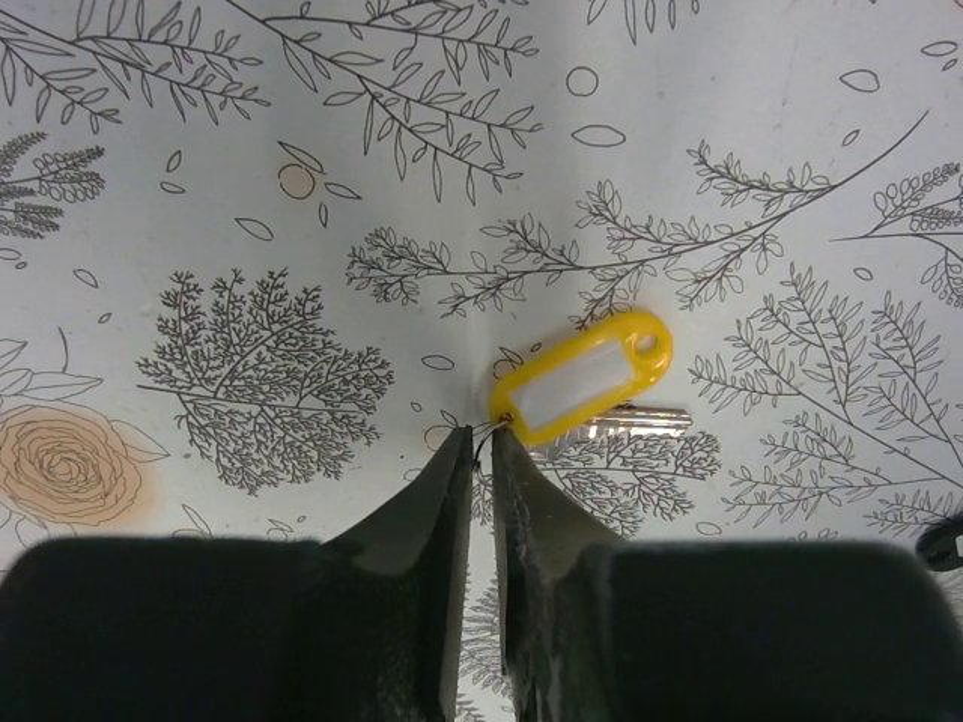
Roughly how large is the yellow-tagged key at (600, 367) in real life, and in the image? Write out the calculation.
Physical size: about 4.7 cm
Endpoints: (500, 422), (667, 332)
Apparent size = sqrt((667 - 500)^2 + (422 - 332)^2) = 190 px
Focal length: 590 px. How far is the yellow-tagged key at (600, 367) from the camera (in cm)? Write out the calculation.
Depth = focal length * physical size / apparent size = 590 * 4.7 / 190 = 14.6 cm
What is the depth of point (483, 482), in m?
0.164
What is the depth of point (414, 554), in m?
0.072
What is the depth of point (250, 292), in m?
0.133
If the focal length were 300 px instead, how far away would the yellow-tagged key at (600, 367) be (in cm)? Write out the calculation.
Depth = focal length * physical size / apparent size = 300 * 4.7 / 190 = 7.4 cm
